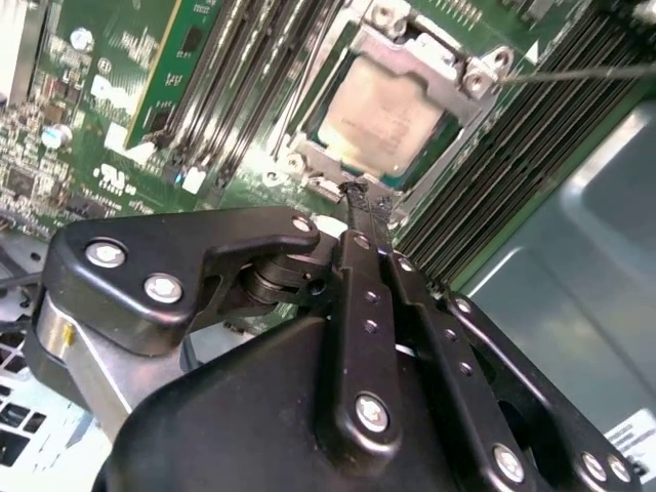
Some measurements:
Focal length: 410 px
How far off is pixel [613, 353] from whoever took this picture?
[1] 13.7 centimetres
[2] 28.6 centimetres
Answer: 1
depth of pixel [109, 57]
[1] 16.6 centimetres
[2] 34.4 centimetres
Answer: 1
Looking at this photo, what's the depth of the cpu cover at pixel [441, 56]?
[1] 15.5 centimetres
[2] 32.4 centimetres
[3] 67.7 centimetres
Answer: 1
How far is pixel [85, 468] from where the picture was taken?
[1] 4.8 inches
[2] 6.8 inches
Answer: 2
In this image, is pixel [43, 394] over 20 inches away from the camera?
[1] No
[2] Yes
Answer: 1
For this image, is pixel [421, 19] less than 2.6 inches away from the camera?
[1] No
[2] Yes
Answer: 1
